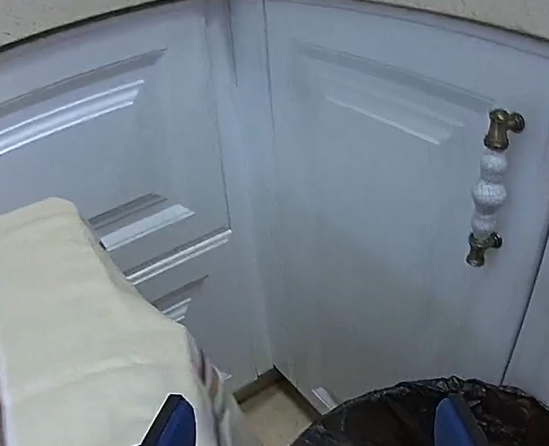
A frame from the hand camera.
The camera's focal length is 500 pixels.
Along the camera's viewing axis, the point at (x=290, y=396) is 88 centimetres out.
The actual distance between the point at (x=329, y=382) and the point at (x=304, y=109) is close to 41 centimetres.
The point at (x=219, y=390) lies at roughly 29 centimetres from the camera.
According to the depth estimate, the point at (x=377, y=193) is 45 centimetres from the camera.
